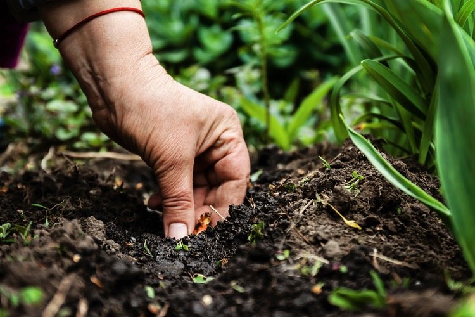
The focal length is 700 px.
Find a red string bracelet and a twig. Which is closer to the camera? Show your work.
Red string bracelet: pixel (92, 18), depth: about 50.2 cm
Twig: pixel (101, 155), depth: about 71.2 cm
Depths: 50.2 < 71.2
Closer: red string bracelet
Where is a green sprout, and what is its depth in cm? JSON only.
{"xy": [360, 296], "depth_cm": 39.6}
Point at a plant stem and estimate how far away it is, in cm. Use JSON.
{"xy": [263, 64], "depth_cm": 72.6}
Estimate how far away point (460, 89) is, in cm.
38.8
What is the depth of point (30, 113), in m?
0.80
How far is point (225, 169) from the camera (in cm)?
57.0
